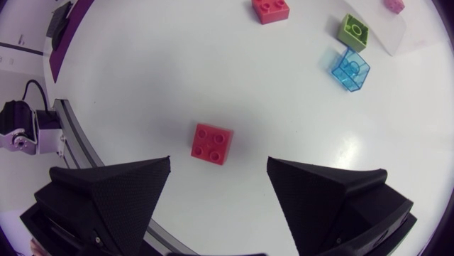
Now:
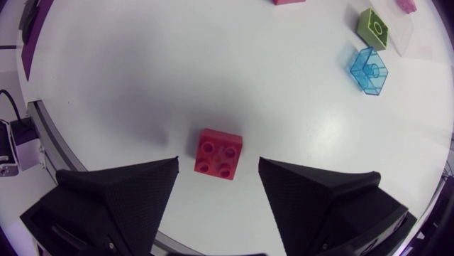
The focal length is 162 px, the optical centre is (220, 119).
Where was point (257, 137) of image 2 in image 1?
[246, 132]
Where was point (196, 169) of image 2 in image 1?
[192, 154]
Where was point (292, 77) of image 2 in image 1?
[276, 81]
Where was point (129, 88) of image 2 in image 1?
[146, 91]
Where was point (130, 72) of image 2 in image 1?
[148, 79]
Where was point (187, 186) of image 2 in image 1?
[185, 177]
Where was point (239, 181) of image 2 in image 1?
[231, 173]
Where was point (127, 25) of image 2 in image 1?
[147, 42]
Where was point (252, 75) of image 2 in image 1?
[242, 80]
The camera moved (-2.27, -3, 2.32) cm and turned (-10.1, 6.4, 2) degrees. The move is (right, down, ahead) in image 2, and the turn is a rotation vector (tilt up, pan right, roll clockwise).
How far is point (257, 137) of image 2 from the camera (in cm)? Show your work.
Same point in image 1: (246, 132)
Lens distortion: small
With the camera's turn undone = (246, 132) rotated by (10.1, -6.4, -2) degrees = (228, 103)
Disparity in y = 103 - 137 = -34 px
Pixels from centre = 103 - 119 = -16 px
Depth = (focal length * move down - pixels from centre * move ahead) / disparity = (162 * (-3) - (-16) * 2.32) / (-34) = (-486 - (-37.12)) / (-34) = -448.88 / (-34) = 13.2 cm
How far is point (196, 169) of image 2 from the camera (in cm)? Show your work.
Same point in image 1: (192, 154)
Lens distortion: small
With the camera's turn undone = (192, 154) rotated by (10.1, -6.4, -2) degrees = (175, 127)
Disparity in y = 127 - 169 = -42 px
Pixels from centre = 127 - 119 = 8 px
Depth = (focal length * move down - pixels from centre * move ahead) / disparity = (162 * (-3) - 8 * 2.32) / (-42) = (-486 - 18.56) / (-42) = -504.56 / (-42) = 12.0 cm
